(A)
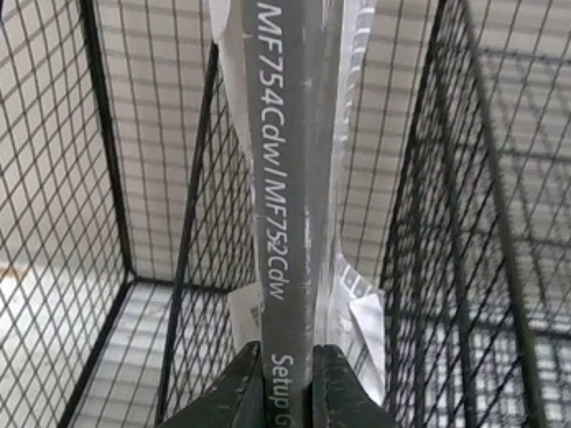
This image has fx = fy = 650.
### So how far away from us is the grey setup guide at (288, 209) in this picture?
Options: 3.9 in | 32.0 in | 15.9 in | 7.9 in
3.9 in

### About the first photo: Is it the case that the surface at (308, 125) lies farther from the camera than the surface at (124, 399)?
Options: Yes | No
No

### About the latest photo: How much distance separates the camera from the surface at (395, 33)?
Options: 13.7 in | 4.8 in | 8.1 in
13.7 in

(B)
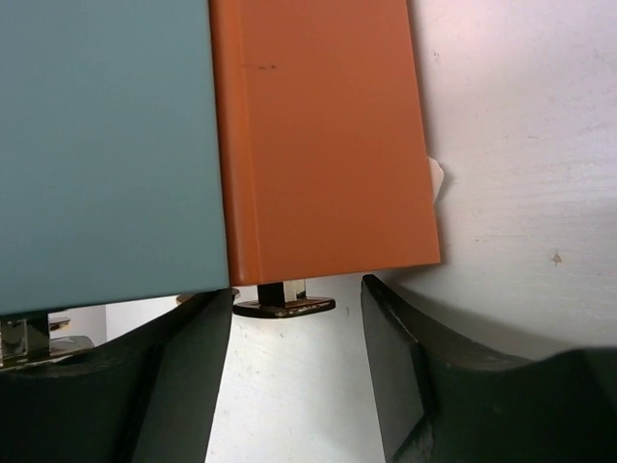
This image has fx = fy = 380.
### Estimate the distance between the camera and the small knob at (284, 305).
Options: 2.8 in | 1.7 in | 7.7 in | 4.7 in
4.7 in

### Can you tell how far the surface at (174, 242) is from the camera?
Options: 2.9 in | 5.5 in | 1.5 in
2.9 in

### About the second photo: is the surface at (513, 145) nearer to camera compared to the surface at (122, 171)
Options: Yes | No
No

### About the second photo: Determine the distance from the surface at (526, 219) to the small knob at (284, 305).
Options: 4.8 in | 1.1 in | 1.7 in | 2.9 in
2.9 in

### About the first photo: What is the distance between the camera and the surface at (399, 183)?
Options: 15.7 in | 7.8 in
15.7 in

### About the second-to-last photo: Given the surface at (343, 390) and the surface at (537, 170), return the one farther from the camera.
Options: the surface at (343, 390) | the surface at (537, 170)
the surface at (537, 170)

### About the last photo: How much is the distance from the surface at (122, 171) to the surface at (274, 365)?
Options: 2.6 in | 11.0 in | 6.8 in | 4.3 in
6.8 in

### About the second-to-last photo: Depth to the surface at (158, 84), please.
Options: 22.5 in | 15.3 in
15.3 in

